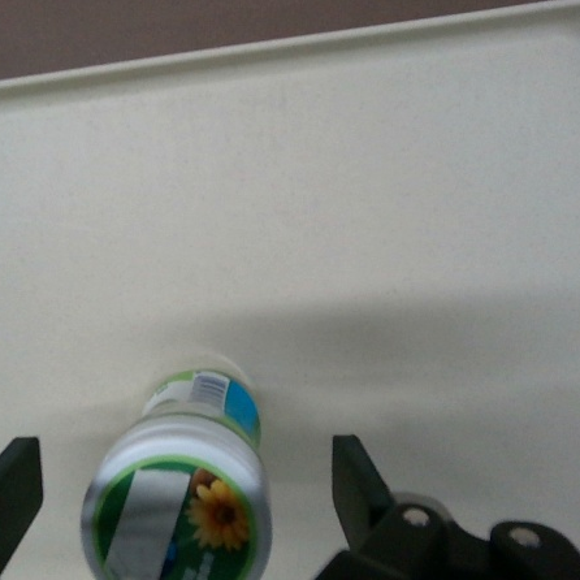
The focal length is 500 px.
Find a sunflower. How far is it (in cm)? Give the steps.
Location: (216, 511)
Endpoints: (206, 485), (228, 549)
Apparent size = sqrt((228 - 206)^2 + (549 - 485)^2) = 68 px
Real size ≈ 1.9 cm
Depth = focal length * real size / apparent size = 500 * 1.9 / 68 = 14.0 cm
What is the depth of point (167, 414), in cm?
15.7
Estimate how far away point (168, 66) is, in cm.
21.6
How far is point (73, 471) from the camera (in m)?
0.229
